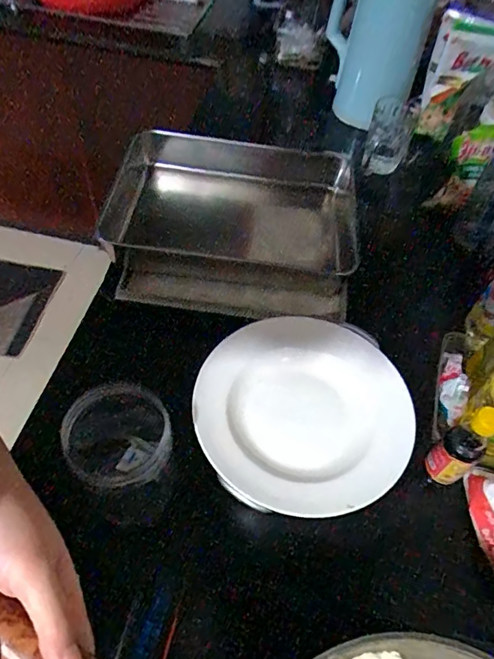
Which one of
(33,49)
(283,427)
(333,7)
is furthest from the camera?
(33,49)

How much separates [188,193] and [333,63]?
0.55 meters

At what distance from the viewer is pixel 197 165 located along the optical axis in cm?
84.5

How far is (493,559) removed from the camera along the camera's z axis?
18.89 inches

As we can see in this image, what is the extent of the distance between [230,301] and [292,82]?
95.8 centimetres

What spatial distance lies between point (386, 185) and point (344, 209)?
20.9 centimetres

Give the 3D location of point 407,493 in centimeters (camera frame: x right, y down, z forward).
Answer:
(18.6, 19.0, 54.6)

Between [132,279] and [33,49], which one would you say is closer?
[132,279]

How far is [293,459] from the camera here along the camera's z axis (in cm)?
46.2

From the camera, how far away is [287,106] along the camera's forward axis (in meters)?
1.42

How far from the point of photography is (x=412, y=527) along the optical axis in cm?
54.5

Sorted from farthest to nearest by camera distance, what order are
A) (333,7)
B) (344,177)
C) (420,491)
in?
1. (333,7)
2. (344,177)
3. (420,491)

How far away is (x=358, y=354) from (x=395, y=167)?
1.880 feet

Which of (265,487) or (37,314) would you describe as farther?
(37,314)

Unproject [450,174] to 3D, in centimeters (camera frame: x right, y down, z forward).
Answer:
(35.9, -27.4, 83.1)

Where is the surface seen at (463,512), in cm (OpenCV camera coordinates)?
(24.2, 20.4, 52.6)

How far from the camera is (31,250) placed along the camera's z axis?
182.8cm

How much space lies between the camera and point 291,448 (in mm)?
470

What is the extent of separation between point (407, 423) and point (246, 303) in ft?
0.92

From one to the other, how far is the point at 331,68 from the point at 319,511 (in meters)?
1.08

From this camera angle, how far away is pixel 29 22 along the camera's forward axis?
1.44m

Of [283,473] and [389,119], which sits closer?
[283,473]

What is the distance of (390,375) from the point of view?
0.51 metres
